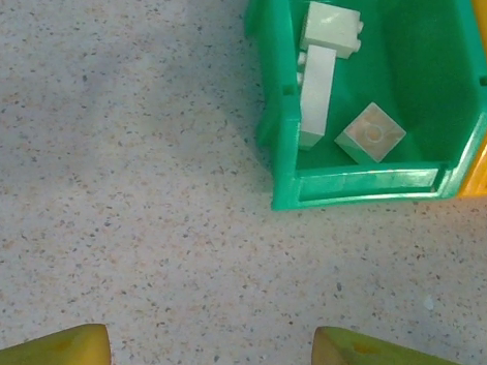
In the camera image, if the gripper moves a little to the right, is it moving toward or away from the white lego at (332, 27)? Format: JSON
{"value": "toward"}

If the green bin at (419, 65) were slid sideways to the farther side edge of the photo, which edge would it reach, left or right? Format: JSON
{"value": "left"}

